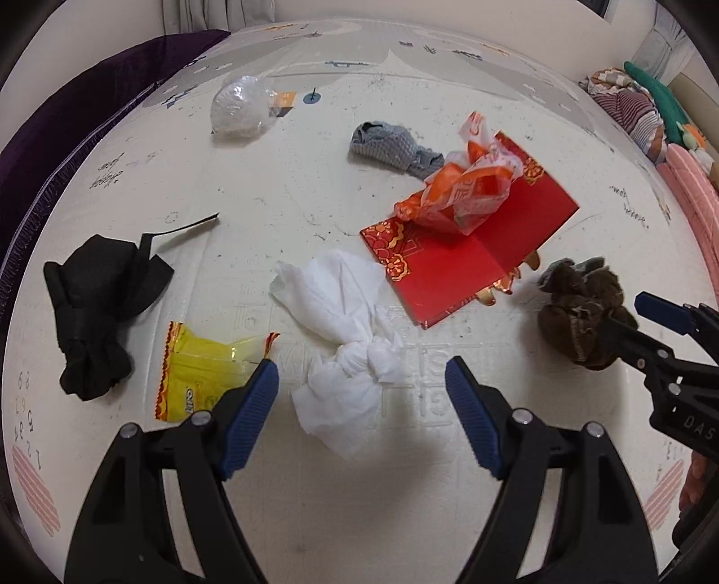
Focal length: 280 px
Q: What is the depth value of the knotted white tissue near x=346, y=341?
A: ~14.4 centimeters
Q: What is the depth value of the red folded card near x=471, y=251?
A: ~19.6 centimeters
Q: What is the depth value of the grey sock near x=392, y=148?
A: ~21.1 centimeters
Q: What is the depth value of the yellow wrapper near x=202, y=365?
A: ~12.7 centimeters
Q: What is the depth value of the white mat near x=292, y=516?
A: ~11.7 centimeters
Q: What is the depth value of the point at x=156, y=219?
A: ~19.4 centimeters
